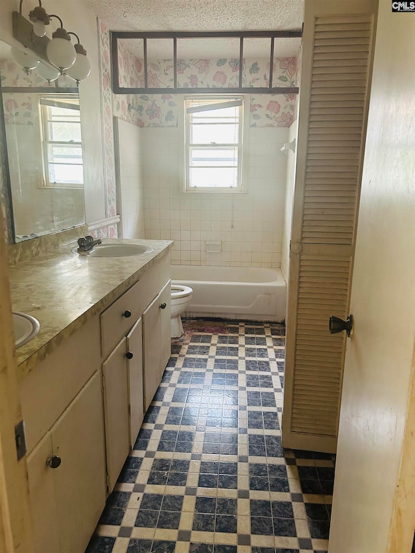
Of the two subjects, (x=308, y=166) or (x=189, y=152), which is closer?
(x=308, y=166)

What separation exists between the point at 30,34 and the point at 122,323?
148 cm

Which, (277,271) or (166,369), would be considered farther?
(277,271)

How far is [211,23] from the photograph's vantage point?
301 cm

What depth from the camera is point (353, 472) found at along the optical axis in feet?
3.06

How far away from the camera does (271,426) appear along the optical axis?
86.0 inches

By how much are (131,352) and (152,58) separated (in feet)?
10.8

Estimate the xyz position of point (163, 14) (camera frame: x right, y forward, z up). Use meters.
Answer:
(-0.31, 2.85, 1.86)

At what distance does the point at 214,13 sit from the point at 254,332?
8.20 feet

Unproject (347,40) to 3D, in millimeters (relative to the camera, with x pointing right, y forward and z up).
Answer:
(544, 1552, 914)

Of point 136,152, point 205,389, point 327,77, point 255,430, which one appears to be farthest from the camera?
point 136,152

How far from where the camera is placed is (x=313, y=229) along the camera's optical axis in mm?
1743

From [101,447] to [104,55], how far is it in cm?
283

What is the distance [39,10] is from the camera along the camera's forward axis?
6.28 feet

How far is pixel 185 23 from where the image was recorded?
302 cm

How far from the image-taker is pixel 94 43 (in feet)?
9.39

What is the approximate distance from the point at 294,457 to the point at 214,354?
1252mm

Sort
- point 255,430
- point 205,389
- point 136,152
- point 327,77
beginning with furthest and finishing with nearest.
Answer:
point 136,152 → point 205,389 → point 255,430 → point 327,77

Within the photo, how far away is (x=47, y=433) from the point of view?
105 cm

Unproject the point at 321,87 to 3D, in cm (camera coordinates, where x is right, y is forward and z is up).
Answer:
(46, 161, 76)

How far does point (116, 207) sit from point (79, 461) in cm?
253

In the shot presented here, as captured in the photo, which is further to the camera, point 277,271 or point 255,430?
point 277,271

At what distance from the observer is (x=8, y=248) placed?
1.87 metres
